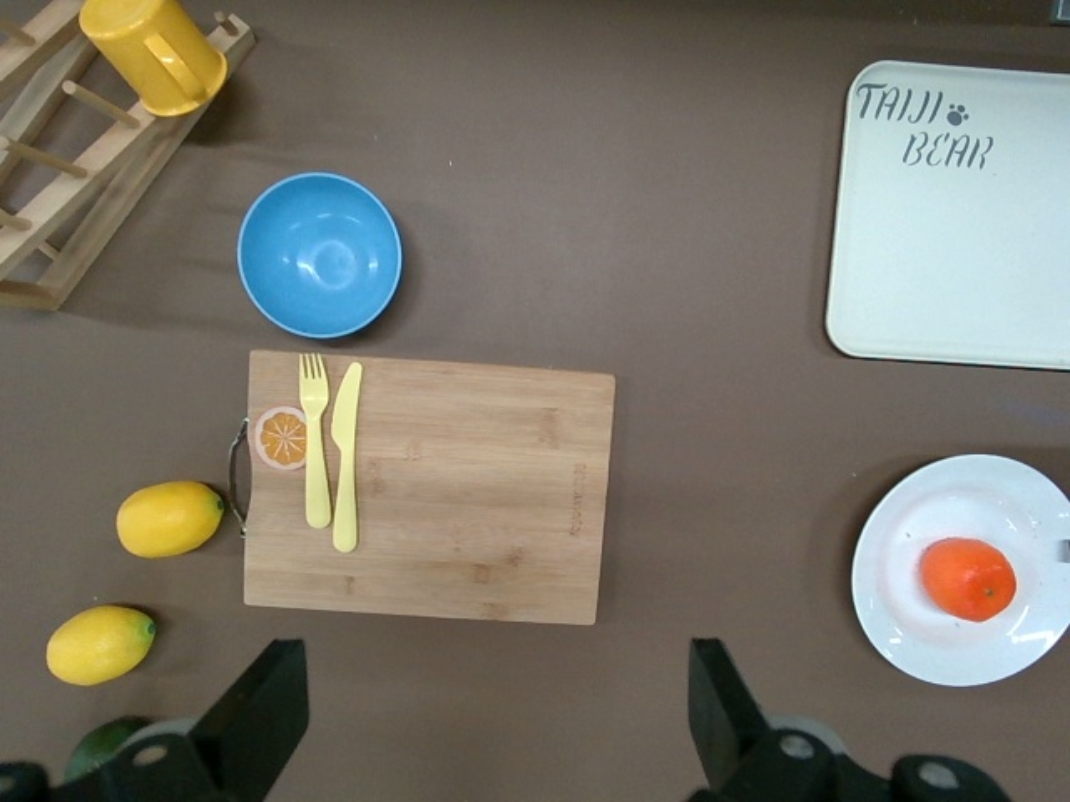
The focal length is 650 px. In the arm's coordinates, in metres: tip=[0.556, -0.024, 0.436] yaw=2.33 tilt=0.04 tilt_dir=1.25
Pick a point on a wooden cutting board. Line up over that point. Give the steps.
Wooden cutting board: at (480, 458)
Where the gripper would land: (519, 417)
Offset right in the image ≈ -0.037 m
Offset up in the image ≈ -0.037 m
Image right, in the arm's axes = (cos(yaw), sin(yaw)) = (cos(2.33), sin(2.33)) = (-0.688, 0.725)
Image up, in the arm's axes = (-sin(yaw), cos(yaw)) = (-0.725, -0.688)
Move = offset right × image right + offset up × image up = -0.037 × (-0.688, 0.725) + (-0.037) × (-0.725, -0.688) = (0.052, -0.001) m
New position = tip + move = (0.556, -0.024) + (0.052, -0.001) = (0.608, -0.025) m
Distance to move = √(0.052² + (-0.001)²) = 0.052 m
Lined up already (within 0.02 m)? 0.052 ≥ 0.02, so no
